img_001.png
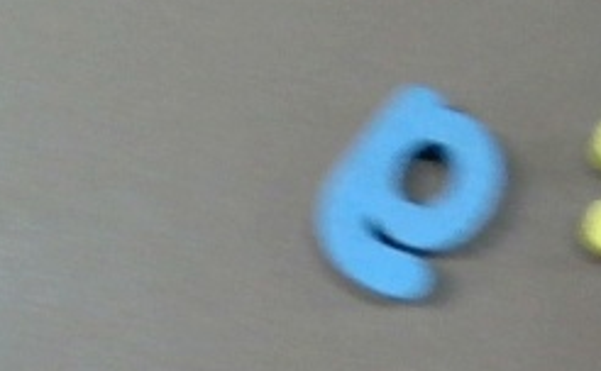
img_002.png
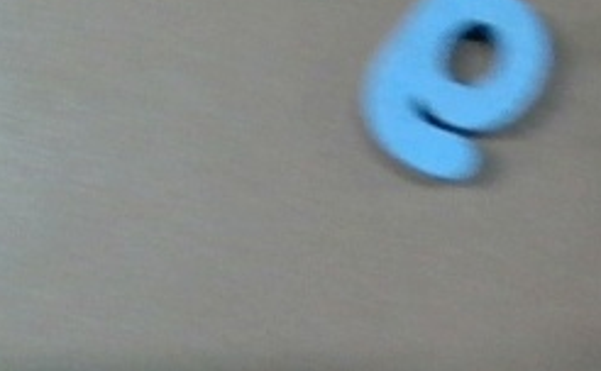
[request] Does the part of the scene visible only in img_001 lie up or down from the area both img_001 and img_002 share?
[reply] up
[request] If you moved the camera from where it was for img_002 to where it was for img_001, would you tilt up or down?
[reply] up
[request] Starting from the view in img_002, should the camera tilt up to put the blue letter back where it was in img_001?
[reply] yes
